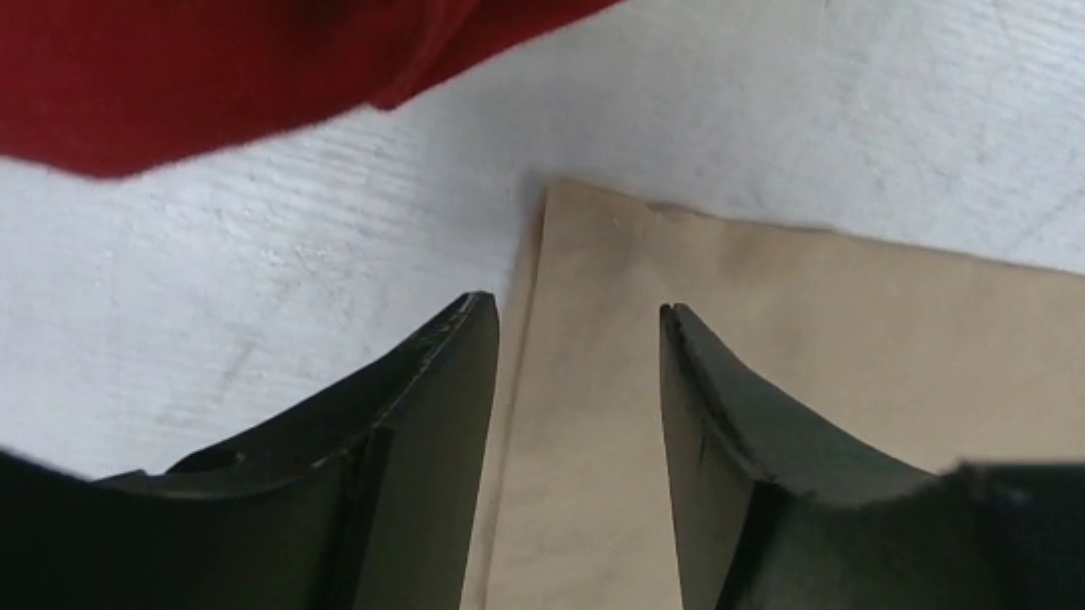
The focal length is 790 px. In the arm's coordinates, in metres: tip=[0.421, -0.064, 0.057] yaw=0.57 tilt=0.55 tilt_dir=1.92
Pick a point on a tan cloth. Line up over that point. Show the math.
Tan cloth: pixel (941, 358)
Where the gripper would land: (560, 239)
Gap right in the image ≈ 0.104 m
Gap up in the image ≈ -0.040 m
Image right, in the arm's axes = (cos(yaw), sin(yaw)) = (cos(0.57), sin(0.57)) = (0.842, 0.540)
Image up, in the arm's axes = (-sin(yaw), cos(yaw)) = (-0.540, 0.842)
Move = gap right · image right + gap up · image up = 0.104 · (0.842, 0.540) + (-0.040) · (-0.540, 0.842) = (0.109, 0.022) m
New position = tip + move = (0.421, -0.064) + (0.109, 0.022) = (0.530, -0.042) m
Length of the move = √(0.109² + 0.022²) = 0.111 m
Lined up to begin with (within 0.02 m)? 0.111 ≥ 0.02, so no
